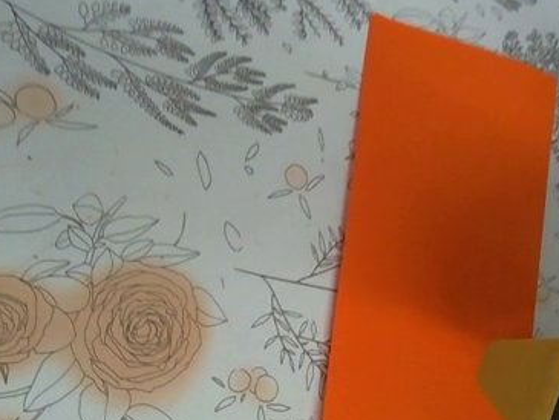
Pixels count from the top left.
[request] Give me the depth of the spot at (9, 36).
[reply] 19.3 cm
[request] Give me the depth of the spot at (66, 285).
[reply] 18.9 cm
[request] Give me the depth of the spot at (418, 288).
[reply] 23.9 cm
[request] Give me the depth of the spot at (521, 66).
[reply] 27.9 cm
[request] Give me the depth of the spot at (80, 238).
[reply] 19.3 cm
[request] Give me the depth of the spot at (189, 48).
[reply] 21.6 cm
